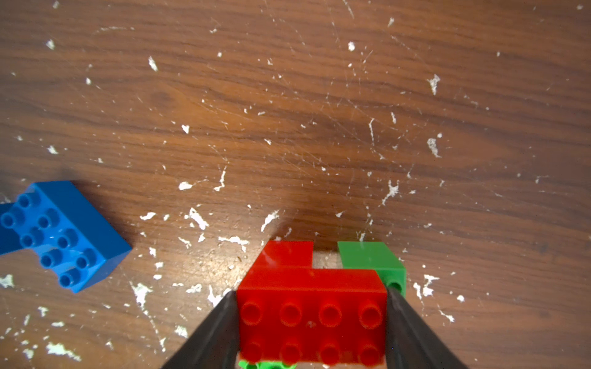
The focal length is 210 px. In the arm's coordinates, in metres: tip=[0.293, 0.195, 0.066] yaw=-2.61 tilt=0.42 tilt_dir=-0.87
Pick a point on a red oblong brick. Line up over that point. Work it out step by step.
Red oblong brick: pixel (311, 314)
Going straight down, the gripper lands at: (306, 304)
Gap right in the picture: about 0.003 m
Gap up in the picture: about 0.002 m
Picture right, in the arm's axes = (cos(yaw), sin(yaw)) = (cos(-2.61), sin(-2.61)) = (-0.862, -0.507)
Picture up, in the arm's axes = (-sin(yaw), cos(yaw)) = (0.507, -0.862)
Move = gap right * picture right + gap up * picture up = 0.003 * (-0.862, -0.507) + 0.002 * (0.507, -0.862) = (-0.002, -0.003) m
Target = tip + move = (0.293, 0.195) + (-0.002, -0.003) = (0.291, 0.192) m
Length of the move = sqrt((-0.002)^2 + (-0.003)^2) = 0.004 m
Lined up before moving (within 0.02 m)? 0.004 < 0.02, so yes
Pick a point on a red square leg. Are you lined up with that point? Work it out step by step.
Red square leg: pixel (285, 254)
Going straight down, the gripper lands at: (306, 304)
Gap right in the picture: about -0.014 m
Gap up in the picture: about 0.012 m
Picture right, in the arm's axes = (cos(yaw), sin(yaw)) = (cos(-2.61), sin(-2.61)) = (-0.862, -0.507)
Picture up, in the arm's axes = (-sin(yaw), cos(yaw)) = (0.507, -0.862)
Move = gap right * picture right + gap up * picture up = -0.014 * (-0.862, -0.507) + 0.012 * (0.507, -0.862) = (0.018, -0.003) m
Target = tip + move = (0.293, 0.195) + (0.018, -0.003) = (0.311, 0.192) m
Length of the move = sqrt(0.018^2 + (-0.003)^2) = 0.018 m
Lined up (within 0.02 m)? 0.018 < 0.02, so yes
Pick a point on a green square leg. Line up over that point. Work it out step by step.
Green square leg: pixel (371, 258)
Going straight down, the gripper lands at: (306, 304)
Gap right in the picture: about 0.035 m
Gap up in the picture: about 0.012 m
Picture right, in the arm's axes = (cos(yaw), sin(yaw)) = (cos(-2.61), sin(-2.61)) = (-0.862, -0.507)
Picture up, in the arm's axes = (-sin(yaw), cos(yaw)) = (0.507, -0.862)
Move = gap right * picture right + gap up * picture up = 0.035 * (-0.862, -0.507) + 0.012 * (0.507, -0.862) = (-0.024, -0.028) m
Target = tip + move = (0.293, 0.195) + (-0.024, -0.028) = (0.269, 0.167) m
Length of the move = sqrt((-0.024)^2 + (-0.028)^2) = 0.037 m
Lined up before moving (within 0.02 m)? 0.037 >= 0.02, so no
